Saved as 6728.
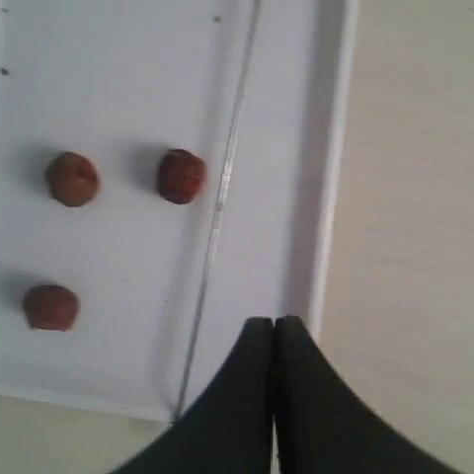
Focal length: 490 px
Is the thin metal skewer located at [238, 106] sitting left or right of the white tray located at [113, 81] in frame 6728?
right
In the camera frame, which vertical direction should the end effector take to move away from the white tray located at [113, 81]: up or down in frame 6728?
down
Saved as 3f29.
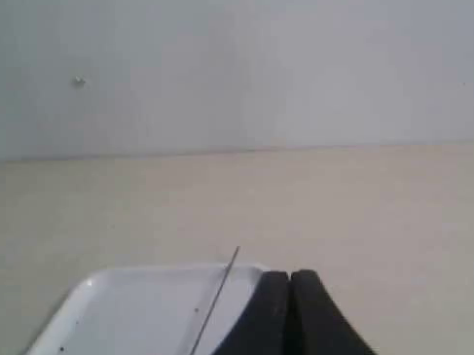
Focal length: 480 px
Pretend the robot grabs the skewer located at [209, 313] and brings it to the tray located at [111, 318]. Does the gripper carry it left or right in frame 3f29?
left
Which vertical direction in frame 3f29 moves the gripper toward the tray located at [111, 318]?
down
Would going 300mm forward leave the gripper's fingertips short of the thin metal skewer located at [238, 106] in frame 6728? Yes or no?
no
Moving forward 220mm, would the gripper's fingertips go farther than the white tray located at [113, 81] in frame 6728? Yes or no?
yes
